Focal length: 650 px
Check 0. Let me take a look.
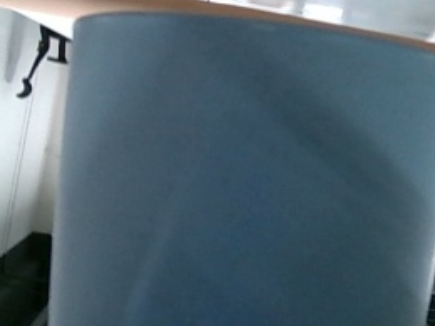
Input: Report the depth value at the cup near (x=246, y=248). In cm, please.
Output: 9.4
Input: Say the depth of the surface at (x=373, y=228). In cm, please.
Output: 9.7
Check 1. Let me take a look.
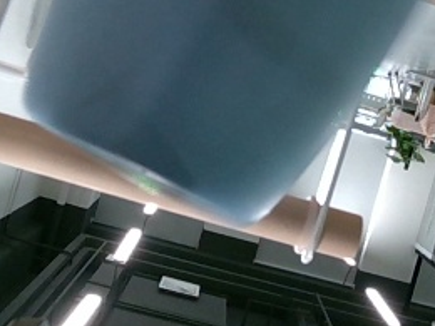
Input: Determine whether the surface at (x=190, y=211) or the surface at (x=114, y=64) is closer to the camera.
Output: surface at (x=114, y=64)
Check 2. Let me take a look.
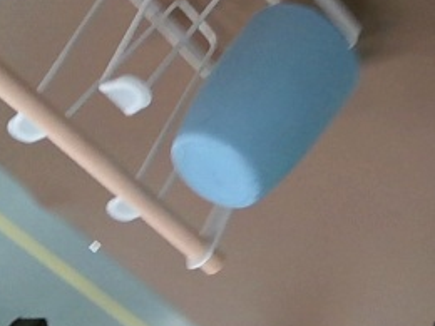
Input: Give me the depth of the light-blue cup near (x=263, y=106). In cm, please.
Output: 33.0
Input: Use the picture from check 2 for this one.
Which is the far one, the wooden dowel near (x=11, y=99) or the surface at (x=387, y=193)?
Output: surface at (x=387, y=193)
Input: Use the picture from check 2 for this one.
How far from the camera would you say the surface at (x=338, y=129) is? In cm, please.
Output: 51.2
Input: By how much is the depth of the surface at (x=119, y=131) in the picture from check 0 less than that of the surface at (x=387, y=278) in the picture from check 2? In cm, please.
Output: 56.6
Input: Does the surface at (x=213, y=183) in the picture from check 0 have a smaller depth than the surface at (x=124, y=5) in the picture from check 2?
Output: yes
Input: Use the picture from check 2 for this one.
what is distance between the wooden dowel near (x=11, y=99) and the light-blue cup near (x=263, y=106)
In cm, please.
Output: 12.3
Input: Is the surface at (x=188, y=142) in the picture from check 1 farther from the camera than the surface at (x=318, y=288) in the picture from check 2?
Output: no
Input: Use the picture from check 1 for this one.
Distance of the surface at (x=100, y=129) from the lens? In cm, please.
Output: 12.4
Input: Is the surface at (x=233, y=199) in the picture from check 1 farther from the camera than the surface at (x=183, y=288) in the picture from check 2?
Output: no
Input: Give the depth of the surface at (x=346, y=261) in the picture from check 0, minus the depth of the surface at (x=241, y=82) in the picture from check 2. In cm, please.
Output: -24.1
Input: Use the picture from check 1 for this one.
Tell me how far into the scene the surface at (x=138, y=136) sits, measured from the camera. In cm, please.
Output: 12.2
